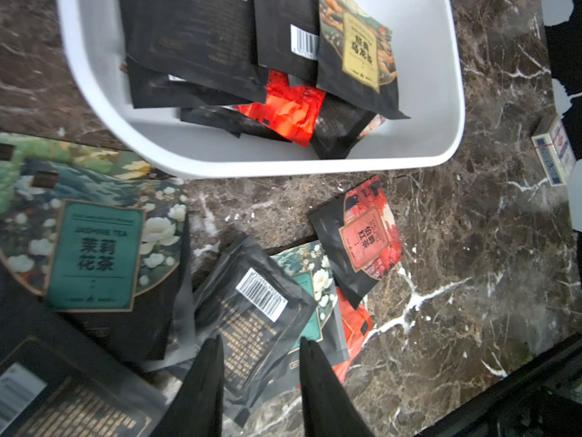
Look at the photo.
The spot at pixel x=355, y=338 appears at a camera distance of 0.21m.
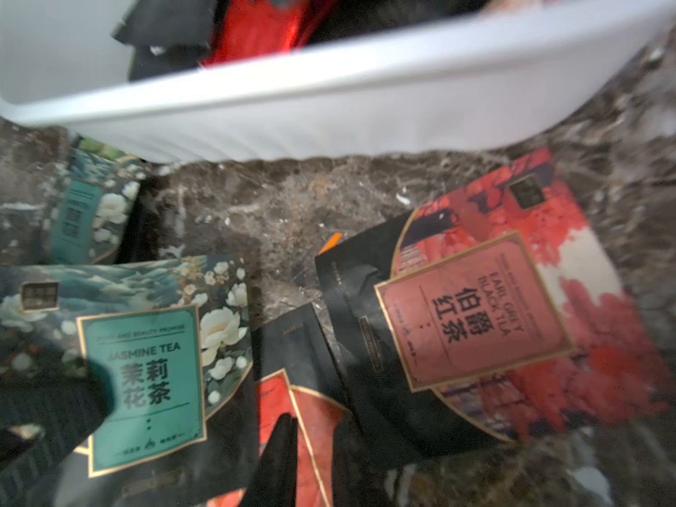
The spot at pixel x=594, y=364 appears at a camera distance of 0.09m.
